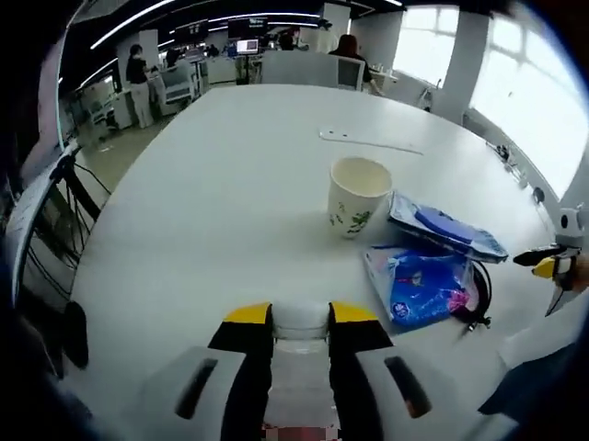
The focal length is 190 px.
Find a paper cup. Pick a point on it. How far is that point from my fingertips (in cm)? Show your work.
Where the fingertips would meet: pixel (297, 292), depth: about 12.4 cm
Paper cup: pixel (358, 196), depth: about 17.5 cm
Ahead = object depth - fingertip depth = 17.5 - 12.4 = 5.1 cm
Right of the fingertips: about 5.6 cm
Down from the fingertips: about -7.1 cm
Straight-line distance = sqrt(ahead^2 + right^2 + down^2) = sqrt(5.1^2 + 5.6^2 + (-7.1)^2) = 10.4 cm
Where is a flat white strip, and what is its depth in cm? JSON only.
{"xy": [368, 141], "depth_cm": 42.0}
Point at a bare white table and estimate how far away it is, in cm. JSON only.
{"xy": [212, 193], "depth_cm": 27.3}
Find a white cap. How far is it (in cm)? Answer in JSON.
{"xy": [300, 323], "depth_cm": 9.2}
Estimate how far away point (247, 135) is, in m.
0.39
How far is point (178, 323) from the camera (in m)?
0.15
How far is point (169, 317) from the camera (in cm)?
15.4
